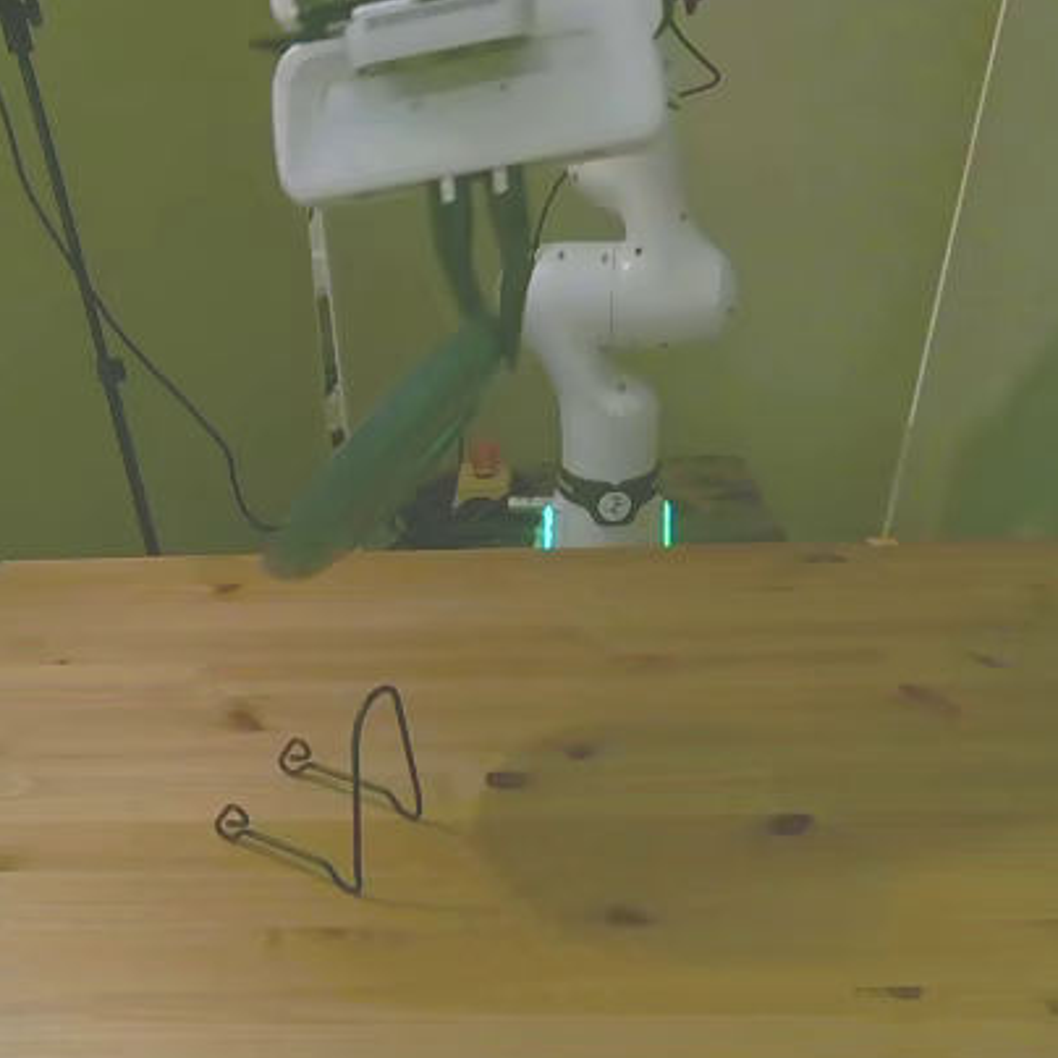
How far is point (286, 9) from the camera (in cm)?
50.1
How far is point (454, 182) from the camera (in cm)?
52.6
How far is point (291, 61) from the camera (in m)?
0.513
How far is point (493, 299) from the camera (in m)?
0.537
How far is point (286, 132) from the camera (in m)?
0.525
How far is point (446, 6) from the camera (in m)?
0.490
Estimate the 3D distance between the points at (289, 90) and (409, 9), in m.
0.071
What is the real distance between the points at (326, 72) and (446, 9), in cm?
6.8
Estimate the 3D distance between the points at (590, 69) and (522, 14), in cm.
4.2
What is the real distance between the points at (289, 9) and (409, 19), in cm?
5.9
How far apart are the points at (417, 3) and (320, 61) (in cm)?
5.6
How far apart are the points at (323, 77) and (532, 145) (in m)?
0.114
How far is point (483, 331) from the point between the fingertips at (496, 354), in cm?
1.7
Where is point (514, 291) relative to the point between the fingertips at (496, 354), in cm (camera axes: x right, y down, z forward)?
0.9, -2.9, -1.4
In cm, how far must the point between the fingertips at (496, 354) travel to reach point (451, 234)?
6.5
